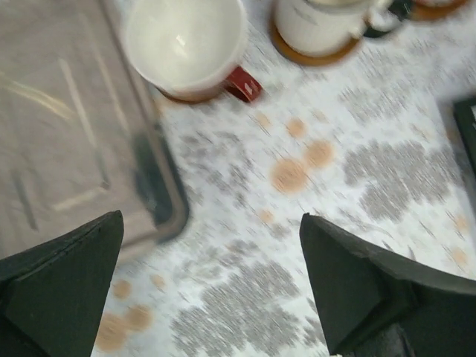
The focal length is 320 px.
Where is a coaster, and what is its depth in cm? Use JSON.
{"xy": [304, 59], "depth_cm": 35.1}
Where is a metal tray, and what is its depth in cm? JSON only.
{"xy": [47, 111], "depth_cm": 39.1}
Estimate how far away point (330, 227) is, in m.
0.119
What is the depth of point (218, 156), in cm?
36.8
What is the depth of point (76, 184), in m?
0.385
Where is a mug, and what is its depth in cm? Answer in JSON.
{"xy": [184, 35], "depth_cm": 34.8}
